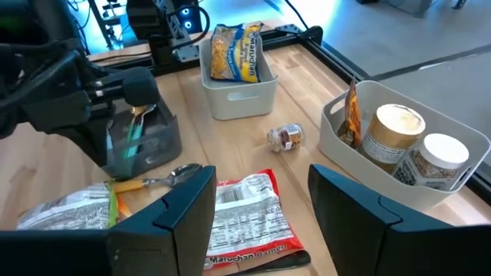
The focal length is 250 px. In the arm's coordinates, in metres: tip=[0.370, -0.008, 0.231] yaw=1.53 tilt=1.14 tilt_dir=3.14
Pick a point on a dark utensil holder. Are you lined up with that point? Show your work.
Dark utensil holder: pixel (142, 142)
Spot straight below the gripper: below the image
Gap right in the image ≈ -0.180 m
Gap up in the image ≈ 0.196 m
Image right, in the arm's axes = (cos(yaw), sin(yaw)) = (cos(1.53), sin(1.53)) = (0.041, 0.999)
Image up, in the arm's axes = (-sin(yaw), cos(yaw)) = (-0.999, 0.041)
Move = gap right × image right + gap up × image up = -0.180 × (0.041, 0.999) + 0.196 × (-0.999, 0.041) = (-0.203, -0.172) m
Target = tip + move = (0.370, -0.008) + (-0.203, -0.172) = (0.167, -0.180) m
Distance to move = √((-0.203)² + (-0.172)²) = 0.266 m
Lined up (within 0.02 m)? 0.266 ≥ 0.02, so no
